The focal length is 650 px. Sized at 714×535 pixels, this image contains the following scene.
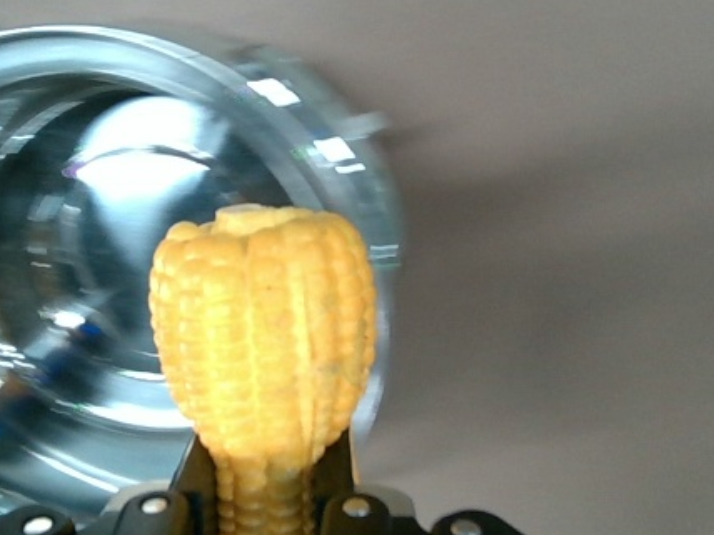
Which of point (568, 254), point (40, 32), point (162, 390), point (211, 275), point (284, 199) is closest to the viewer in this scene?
point (211, 275)

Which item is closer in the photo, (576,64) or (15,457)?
(15,457)

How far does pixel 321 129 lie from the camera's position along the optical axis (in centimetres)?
25.4

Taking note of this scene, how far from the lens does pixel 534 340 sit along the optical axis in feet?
1.311

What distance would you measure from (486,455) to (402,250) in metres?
0.145

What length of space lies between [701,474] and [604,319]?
124 mm

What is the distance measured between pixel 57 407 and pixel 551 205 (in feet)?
0.954

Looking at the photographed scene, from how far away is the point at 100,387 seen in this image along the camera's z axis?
0.340 m

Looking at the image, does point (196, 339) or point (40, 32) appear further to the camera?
point (40, 32)

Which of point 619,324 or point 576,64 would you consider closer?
point 576,64

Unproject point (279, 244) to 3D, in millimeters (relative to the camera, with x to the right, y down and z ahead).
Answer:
(-16, -5, 135)

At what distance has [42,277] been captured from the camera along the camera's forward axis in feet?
1.092

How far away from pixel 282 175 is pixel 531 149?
178 millimetres

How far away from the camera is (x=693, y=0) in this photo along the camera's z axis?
345 mm

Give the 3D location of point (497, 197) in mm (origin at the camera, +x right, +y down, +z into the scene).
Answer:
(81, -41, 375)

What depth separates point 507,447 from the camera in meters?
0.420

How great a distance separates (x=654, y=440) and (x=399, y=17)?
0.302 meters

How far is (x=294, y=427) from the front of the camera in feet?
0.442

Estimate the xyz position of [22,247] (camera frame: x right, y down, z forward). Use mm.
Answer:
(-174, -10, 324)

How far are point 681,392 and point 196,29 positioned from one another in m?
0.360

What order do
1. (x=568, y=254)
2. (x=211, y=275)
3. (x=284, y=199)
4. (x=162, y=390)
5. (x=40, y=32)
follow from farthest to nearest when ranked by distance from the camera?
(x=568, y=254)
(x=162, y=390)
(x=284, y=199)
(x=40, y=32)
(x=211, y=275)

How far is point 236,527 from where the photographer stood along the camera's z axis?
0.456ft

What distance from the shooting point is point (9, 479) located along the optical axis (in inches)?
11.49
